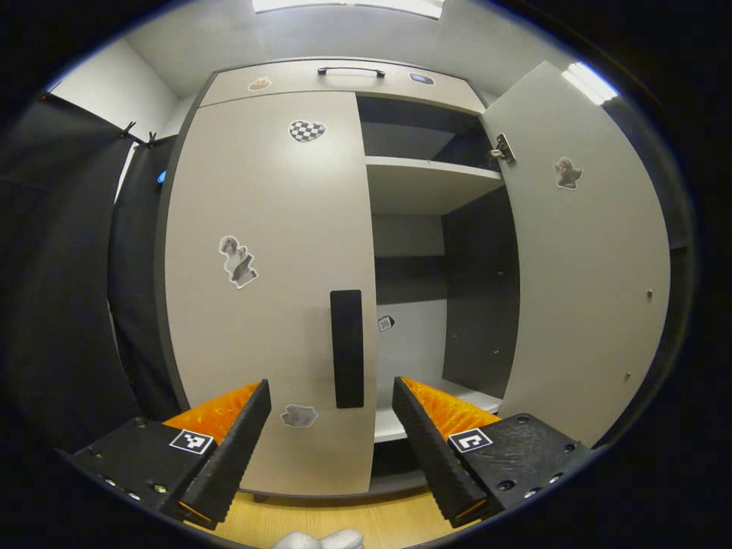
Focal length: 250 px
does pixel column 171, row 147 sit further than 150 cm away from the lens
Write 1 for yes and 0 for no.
0

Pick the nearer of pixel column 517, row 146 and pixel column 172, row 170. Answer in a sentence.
For pixel column 517, row 146 versus pixel column 172, row 170, closer to the camera is pixel column 172, row 170.

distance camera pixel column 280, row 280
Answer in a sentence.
Measured from the camera, pixel column 280, row 280 is 24.6 cm away.

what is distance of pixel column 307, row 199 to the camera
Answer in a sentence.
Along the camera's viewing axis, pixel column 307, row 199 is 25.4 cm out.

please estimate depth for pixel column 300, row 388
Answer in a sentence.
Pixel column 300, row 388 lies at roughly 24.8 cm from the camera.

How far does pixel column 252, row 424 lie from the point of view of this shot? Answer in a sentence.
In this image, the depth of pixel column 252, row 424 is roughly 9.4 cm.

